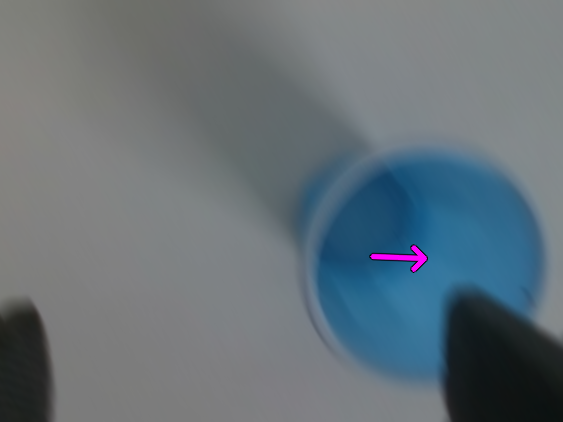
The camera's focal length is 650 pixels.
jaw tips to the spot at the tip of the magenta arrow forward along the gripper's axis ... 11.1 cm
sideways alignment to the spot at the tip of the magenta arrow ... 6.7 cm right
